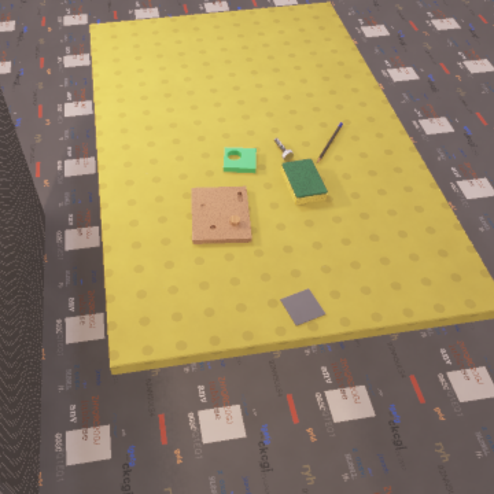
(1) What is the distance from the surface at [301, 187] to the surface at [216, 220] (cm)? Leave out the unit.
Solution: 18.0
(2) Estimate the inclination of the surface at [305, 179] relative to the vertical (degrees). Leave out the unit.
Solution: 90
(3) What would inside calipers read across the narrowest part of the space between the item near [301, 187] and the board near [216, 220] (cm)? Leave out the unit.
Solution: 8.2
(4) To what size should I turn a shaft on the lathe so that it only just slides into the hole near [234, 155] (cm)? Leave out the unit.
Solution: 3.1
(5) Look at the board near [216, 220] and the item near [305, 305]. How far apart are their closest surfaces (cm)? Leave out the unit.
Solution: 13.2
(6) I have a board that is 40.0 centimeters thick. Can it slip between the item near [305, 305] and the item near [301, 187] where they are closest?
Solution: no
